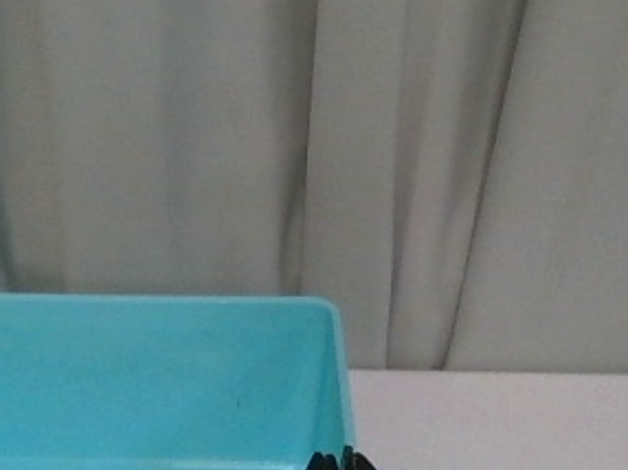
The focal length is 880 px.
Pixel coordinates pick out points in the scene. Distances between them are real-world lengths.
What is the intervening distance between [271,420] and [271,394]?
1.6 cm

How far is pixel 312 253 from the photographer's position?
490 millimetres

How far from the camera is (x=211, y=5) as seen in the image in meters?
0.417

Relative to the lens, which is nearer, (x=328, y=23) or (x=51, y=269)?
(x=328, y=23)

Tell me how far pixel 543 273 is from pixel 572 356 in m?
0.072

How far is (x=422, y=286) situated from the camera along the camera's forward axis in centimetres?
51.4

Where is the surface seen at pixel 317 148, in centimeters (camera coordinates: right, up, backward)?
(0.1, 4.4, -45.3)

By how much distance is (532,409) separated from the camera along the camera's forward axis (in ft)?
1.718

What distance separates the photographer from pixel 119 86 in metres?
0.429

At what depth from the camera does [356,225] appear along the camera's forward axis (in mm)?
478

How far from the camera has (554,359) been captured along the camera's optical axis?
0.546 metres

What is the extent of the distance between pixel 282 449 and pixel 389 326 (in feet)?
0.367

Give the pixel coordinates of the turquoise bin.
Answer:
(93, 361)

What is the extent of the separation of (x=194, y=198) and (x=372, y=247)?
101mm

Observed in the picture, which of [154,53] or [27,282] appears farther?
[27,282]

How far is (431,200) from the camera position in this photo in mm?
483

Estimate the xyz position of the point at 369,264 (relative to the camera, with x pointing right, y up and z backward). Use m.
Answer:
(0.030, -0.017, -0.494)
